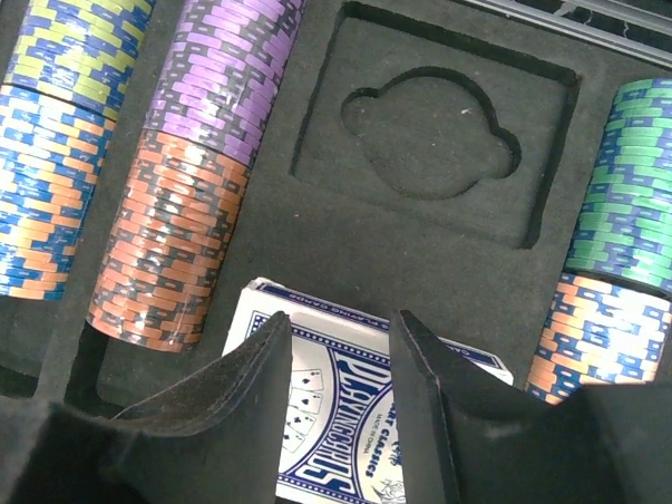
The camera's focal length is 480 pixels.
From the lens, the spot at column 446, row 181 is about 19.1cm away.
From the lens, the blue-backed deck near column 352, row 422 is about 15.7cm away.
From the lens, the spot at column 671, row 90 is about 15.4cm away.
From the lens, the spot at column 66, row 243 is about 16.9cm away.
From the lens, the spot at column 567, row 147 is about 16.9cm away.
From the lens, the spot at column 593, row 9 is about 16.6cm away.
